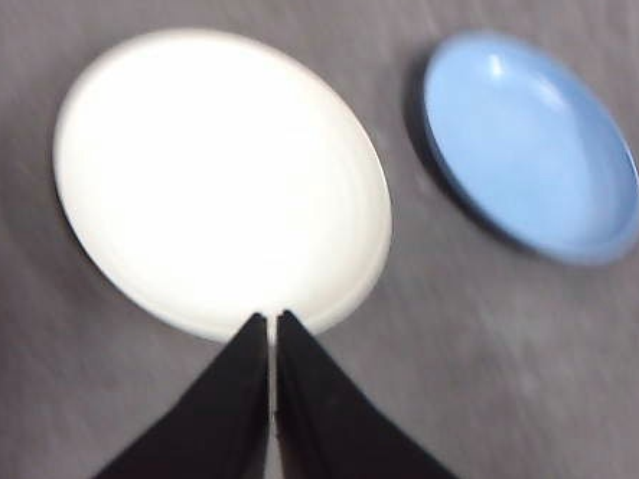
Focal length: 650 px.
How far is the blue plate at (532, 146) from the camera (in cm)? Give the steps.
True span ~ 20.6 cm
Edges: (425, 66), (637, 235)
Span in pixels = sqrt((637 - 425)**2 + (235 - 66)**2) = 271 px
Depth = focal length * true span / span in pixels = 650 * 20.6 / 271 = 49.4 cm
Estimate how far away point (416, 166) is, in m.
0.48
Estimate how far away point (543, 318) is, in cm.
45.1
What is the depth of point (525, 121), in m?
0.55
